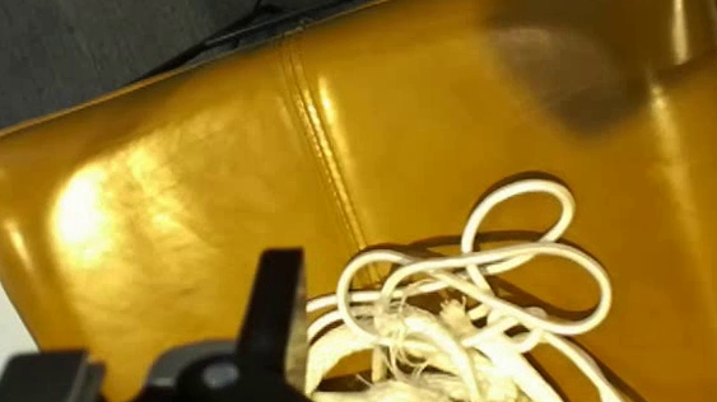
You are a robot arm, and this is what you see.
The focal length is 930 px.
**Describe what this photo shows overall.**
A glossy mustard-brown surface that looks like a padded seat fills most of the view, with a tangle of pale cord and frayed strands near the bottom. Black gripper parts show at the lower left, and a dark grey area is visible at the top left.

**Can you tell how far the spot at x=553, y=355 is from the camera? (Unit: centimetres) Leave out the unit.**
52.8

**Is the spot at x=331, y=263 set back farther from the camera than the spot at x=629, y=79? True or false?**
True

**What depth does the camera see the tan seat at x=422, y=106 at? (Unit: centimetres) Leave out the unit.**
50.7

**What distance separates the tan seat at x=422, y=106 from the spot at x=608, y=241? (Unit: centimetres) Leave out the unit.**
12.5

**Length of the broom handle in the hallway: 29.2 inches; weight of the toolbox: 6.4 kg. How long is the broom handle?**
29.2 inches

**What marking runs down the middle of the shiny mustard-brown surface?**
A stitched seam

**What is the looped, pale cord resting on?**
The cord is on the shiny mustard-brown padded surface.

